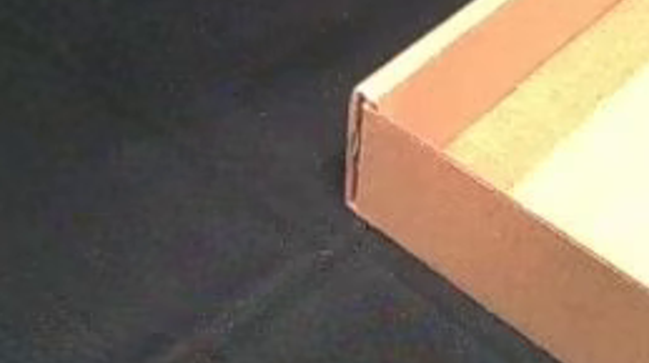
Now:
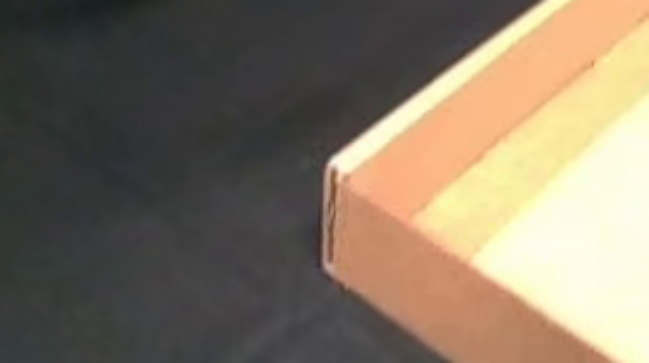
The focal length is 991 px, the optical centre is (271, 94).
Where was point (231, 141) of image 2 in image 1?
[246, 71]
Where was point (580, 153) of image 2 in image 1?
[619, 86]
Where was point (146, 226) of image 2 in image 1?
[155, 159]
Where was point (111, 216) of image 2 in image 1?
[118, 149]
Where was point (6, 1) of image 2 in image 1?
out of view
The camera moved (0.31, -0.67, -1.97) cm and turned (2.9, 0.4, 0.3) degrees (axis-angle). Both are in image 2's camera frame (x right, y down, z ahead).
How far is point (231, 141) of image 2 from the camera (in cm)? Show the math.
Same point in image 1: (246, 71)
Lens distortion: small
Without the rotation = (246, 71) rotated by (-2.9, -0.4, -0.3) degrees = (239, 121)
Parallax in y = 121 − 141 = -20 px
Pixels from centre = 121 − 94 = 27 px
Depth = (focal length × move down − pixels from centre × move ahead) / parallax = (991 × (-0.67) − 27 × (-1.97)) / (-20) = (-663.97 − (-53.19)) / (-20) = -610.78 / (-20) = 30.5 cm
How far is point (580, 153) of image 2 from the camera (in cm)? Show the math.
Same point in image 1: (619, 86)
Lens distortion: small
Without the rotation = (619, 86) rotated by (-2.9, -0.4, -0.3) degrees = (612, 134)
Parallax in x = 612 − 580 = 32 px
Pixels from centre = 612 − 271 = 341 px
Depth = (focal length × move right − pixels from centre × move ahead) / parallax = (991 × 0.31 − 341 × (-1.97)) / 32 = (307.21 − (-671.77)) / 32 = 978.98 / 32 = 30.6 cm
